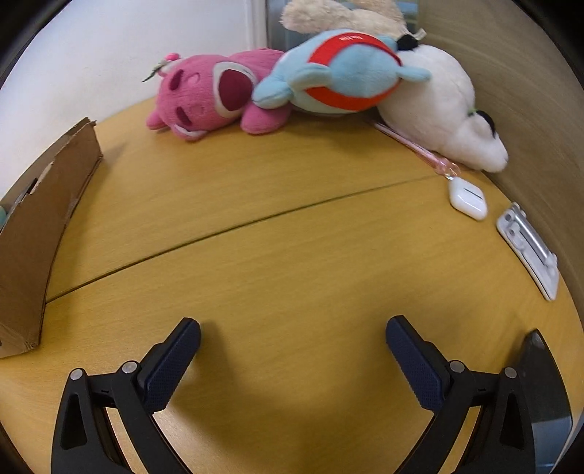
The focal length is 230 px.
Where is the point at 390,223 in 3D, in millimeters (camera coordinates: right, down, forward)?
(73, -22, 157)

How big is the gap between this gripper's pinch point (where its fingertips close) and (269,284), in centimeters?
2.3

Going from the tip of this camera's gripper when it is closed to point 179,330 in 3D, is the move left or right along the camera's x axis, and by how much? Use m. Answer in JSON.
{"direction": "left", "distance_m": 0.055}

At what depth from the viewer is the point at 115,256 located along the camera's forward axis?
142 mm

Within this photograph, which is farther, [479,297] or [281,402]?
[479,297]

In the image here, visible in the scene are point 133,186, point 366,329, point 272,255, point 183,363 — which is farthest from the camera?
point 133,186

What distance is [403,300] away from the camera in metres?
0.12

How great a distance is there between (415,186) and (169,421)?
259 millimetres

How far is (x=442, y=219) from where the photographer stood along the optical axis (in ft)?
0.53

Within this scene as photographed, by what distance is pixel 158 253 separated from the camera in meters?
0.14

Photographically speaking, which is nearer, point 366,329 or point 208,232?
point 366,329

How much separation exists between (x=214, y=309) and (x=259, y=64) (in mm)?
315

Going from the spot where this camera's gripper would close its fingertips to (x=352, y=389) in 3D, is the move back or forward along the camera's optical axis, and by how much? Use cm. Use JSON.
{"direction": "back", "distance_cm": 3.5}

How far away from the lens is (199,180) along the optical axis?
7.54 inches

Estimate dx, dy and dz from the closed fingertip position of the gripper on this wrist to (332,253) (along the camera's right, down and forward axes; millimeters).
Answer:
(24, -36, 12)

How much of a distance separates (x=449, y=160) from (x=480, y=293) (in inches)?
7.52

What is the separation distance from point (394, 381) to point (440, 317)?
1.97 inches

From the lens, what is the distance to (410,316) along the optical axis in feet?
0.38

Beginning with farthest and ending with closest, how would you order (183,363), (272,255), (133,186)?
(133,186) > (272,255) > (183,363)

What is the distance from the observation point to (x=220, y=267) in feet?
0.45

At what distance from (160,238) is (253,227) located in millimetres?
75

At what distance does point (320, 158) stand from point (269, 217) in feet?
0.30

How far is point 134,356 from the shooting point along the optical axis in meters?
0.10

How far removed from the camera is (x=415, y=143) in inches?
8.81

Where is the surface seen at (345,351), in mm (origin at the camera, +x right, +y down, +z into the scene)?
(27, 51, 106)

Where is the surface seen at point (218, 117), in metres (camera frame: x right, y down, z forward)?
(-0.090, -0.165, 0.227)

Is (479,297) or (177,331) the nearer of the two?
(177,331)
